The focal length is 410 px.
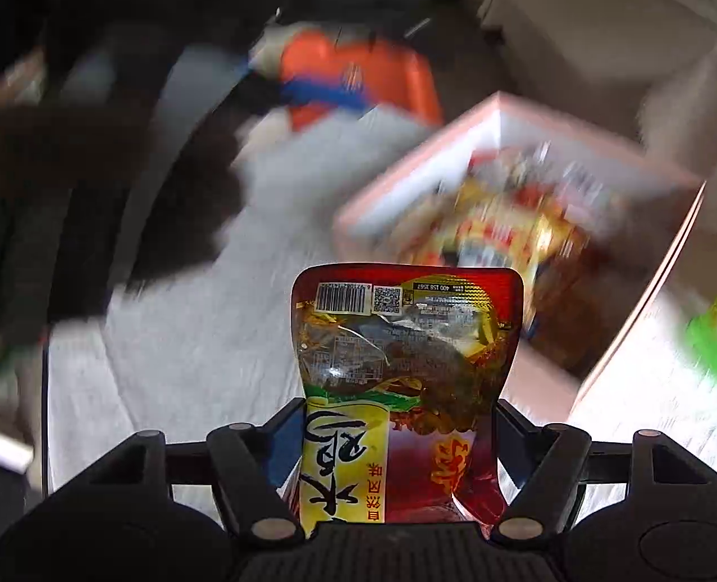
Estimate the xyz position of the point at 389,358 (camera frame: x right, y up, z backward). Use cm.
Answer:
(0.8, -1.9, -11.4)

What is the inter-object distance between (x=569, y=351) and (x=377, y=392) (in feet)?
0.566

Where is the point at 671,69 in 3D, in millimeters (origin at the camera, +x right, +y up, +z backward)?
(557, 419, -525)

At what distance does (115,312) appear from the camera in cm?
43.0

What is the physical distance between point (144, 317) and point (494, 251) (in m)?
0.354

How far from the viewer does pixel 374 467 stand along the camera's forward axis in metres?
0.110

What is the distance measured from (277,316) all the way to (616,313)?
10.37 inches

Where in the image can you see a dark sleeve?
(64, 148)

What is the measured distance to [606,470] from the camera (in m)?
0.072

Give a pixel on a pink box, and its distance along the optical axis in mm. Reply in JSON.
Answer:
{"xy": [392, 181], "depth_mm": 304}

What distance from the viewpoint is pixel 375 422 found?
0.112 m

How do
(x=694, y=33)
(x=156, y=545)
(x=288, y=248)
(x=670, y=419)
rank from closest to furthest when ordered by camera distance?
(x=156, y=545), (x=670, y=419), (x=288, y=248), (x=694, y=33)

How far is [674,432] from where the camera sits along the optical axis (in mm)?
190

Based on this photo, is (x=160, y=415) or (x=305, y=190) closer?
(x=160, y=415)

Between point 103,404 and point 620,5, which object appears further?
point 620,5

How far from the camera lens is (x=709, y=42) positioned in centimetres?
55.1

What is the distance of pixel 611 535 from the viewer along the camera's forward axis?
45 millimetres

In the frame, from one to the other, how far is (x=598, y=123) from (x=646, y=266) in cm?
43.3

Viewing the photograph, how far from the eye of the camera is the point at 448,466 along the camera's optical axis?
4.28 inches
